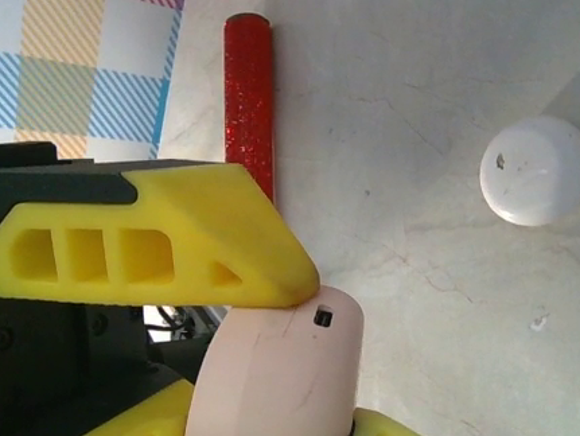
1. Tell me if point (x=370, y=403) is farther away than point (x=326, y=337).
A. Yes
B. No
A
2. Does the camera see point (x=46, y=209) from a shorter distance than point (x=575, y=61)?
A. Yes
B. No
A
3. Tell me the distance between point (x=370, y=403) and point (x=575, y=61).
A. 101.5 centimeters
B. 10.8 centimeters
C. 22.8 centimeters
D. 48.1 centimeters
C
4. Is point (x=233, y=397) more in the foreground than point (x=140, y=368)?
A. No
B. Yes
B
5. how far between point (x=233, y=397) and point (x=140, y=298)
2.9 centimeters.
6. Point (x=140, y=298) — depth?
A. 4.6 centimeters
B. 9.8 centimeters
B
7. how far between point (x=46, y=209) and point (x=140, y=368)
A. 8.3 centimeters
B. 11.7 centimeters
A
